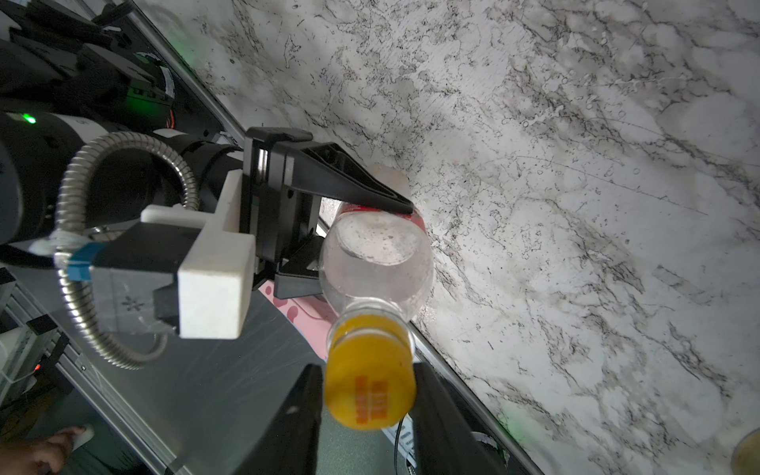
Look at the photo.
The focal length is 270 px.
The scene depth at the orange-yellow cap is 77 mm.
The orange-yellow cap is approximately 27 mm in width.
